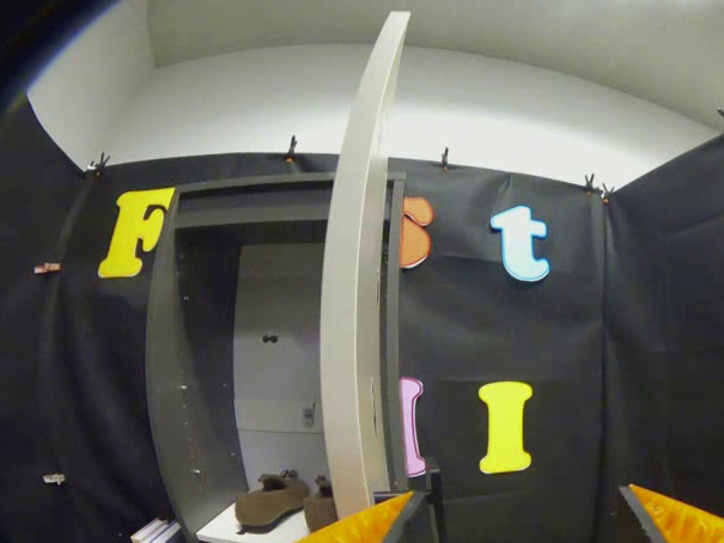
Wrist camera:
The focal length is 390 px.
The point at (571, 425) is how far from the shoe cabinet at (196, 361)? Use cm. Around 95.8 cm.
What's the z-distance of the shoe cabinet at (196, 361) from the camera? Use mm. The shoe cabinet at (196, 361) sits about 651 mm away.
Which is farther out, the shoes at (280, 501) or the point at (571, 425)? The point at (571, 425) lies farther out.
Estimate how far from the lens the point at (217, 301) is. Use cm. Close to 74.1 cm.
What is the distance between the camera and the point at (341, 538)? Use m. It's roughly 0.098 m from the lens.
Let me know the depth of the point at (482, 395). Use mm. Close to 943 mm.
